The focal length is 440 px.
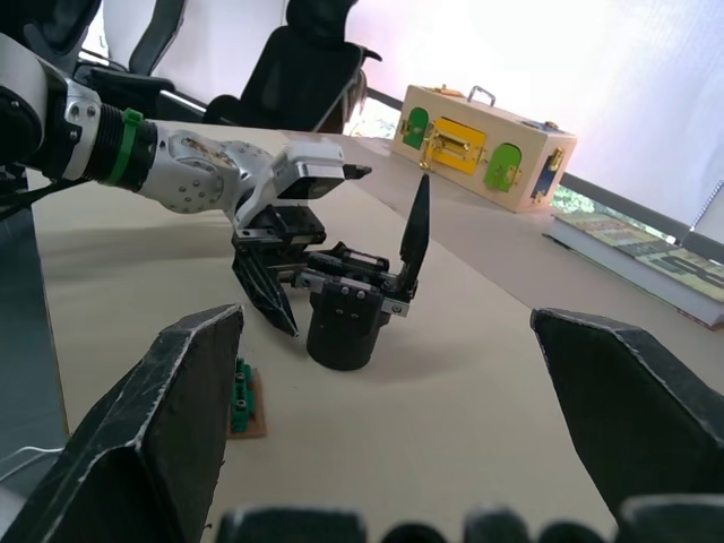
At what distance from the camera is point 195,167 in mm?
341

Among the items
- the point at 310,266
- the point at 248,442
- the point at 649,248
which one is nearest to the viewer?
the point at 248,442

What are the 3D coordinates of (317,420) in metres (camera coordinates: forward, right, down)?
(0.253, -0.027, 0.085)

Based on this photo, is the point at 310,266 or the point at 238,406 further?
the point at 310,266

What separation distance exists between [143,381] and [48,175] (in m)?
0.312

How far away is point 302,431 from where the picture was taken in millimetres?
243

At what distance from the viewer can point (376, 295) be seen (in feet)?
0.859

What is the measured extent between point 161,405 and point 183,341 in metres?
0.014

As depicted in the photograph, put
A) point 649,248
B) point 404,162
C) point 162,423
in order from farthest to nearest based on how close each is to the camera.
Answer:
point 404,162 > point 649,248 > point 162,423

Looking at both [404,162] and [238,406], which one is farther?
[404,162]

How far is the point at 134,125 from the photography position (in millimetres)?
319

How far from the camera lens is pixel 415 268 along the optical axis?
27.3 centimetres

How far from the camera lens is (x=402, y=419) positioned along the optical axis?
270mm

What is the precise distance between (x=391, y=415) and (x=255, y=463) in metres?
0.087

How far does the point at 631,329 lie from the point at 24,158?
0.344 m

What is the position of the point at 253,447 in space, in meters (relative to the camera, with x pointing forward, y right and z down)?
(0.227, -0.057, 0.090)

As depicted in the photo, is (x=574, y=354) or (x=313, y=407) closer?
(x=574, y=354)

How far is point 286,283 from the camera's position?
369 millimetres

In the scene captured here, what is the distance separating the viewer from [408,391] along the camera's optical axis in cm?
29.3

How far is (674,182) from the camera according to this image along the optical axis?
823mm

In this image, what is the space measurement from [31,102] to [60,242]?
0.123 m

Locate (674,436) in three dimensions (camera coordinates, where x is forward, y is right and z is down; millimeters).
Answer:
(63, 44, 23)

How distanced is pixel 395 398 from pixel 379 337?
6.2cm
